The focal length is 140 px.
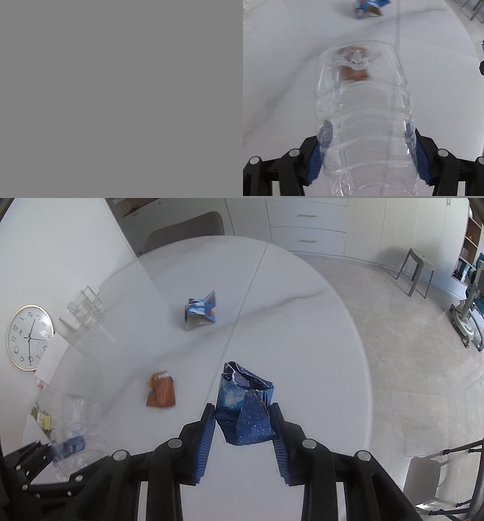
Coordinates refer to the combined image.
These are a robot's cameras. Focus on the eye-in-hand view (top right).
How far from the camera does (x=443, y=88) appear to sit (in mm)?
259

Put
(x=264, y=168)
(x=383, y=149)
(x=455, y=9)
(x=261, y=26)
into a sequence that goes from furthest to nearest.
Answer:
(x=455, y=9) → (x=261, y=26) → (x=383, y=149) → (x=264, y=168)

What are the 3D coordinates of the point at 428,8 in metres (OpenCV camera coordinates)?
(0.187, -0.256, 0.327)

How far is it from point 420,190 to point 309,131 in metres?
0.22

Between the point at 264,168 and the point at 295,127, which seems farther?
the point at 295,127

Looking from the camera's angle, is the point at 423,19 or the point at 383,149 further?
the point at 423,19

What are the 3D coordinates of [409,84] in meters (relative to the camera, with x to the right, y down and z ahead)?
(0.086, -0.024, 0.259)

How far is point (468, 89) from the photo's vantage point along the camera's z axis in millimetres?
260

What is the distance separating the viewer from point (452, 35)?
0.989 feet

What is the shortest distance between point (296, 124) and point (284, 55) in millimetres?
153

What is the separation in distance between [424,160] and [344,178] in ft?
0.27

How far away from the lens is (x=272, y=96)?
24.6 centimetres

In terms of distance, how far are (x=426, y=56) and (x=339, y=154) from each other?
263mm

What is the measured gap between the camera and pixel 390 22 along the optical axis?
0.30m

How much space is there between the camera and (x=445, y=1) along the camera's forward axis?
1.42 metres

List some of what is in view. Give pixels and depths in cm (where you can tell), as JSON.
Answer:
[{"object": "white round table", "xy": [276, 78], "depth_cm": 25.6}, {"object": "clear plastic bottle", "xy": [361, 92]}, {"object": "crushed blue-and-white carton", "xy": [370, 4], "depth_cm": 26.5}]

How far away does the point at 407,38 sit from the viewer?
0.29 meters

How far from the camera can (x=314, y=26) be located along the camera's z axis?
294mm
